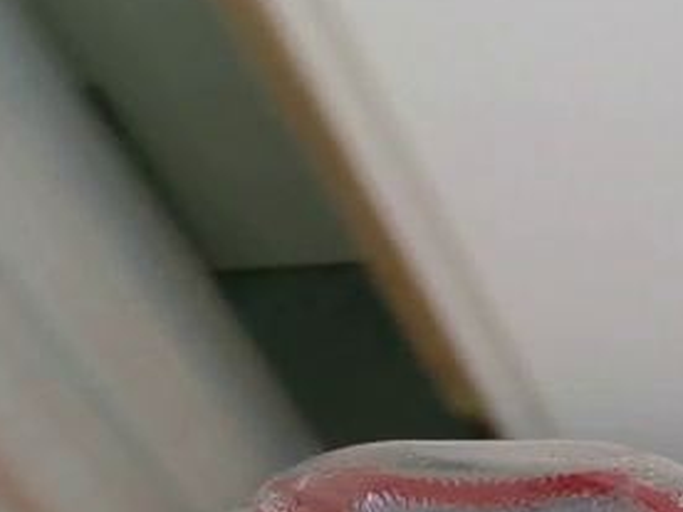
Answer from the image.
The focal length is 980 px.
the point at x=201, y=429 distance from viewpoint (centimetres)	104.4
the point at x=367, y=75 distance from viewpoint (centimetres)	80.2
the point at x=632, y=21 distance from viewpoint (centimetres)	61.1
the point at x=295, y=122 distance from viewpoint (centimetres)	87.7
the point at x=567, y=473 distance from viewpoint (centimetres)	7.9
